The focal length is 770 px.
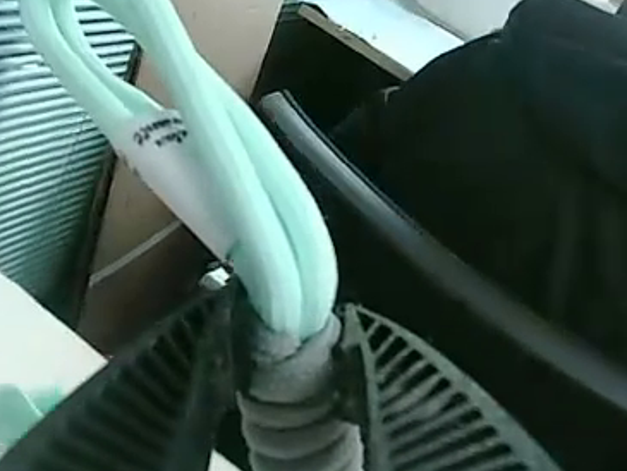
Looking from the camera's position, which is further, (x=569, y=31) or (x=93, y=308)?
(x=93, y=308)

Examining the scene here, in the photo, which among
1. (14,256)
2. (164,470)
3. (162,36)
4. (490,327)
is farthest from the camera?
(14,256)

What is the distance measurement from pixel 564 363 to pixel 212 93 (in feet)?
1.63

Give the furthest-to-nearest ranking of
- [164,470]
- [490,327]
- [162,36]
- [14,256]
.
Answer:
[14,256] > [490,327] > [162,36] > [164,470]

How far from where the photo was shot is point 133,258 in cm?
162.2

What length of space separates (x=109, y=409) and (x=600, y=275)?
61.9 centimetres

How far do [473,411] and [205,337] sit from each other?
0.04 metres

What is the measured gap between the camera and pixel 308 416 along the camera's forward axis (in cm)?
13.8

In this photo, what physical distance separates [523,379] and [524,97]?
258 millimetres

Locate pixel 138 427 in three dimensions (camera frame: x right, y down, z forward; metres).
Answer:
(-0.023, 0.025, 0.102)

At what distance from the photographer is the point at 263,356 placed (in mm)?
132

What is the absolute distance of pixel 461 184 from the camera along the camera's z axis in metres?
0.71

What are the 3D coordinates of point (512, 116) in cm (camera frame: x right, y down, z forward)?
(18.5, -11.1, 71.1)

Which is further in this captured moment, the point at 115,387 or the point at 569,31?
the point at 569,31

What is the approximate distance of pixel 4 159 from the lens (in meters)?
1.21

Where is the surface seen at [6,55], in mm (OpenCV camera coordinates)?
(-438, -256, 1100)

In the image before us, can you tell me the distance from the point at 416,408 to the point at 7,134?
3.955 ft

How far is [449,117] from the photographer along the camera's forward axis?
738 mm

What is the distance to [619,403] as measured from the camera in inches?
22.27

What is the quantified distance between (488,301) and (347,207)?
12.8cm

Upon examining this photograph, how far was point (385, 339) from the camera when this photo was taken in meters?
0.12

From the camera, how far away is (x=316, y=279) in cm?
13.0

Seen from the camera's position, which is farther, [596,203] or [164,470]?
[596,203]
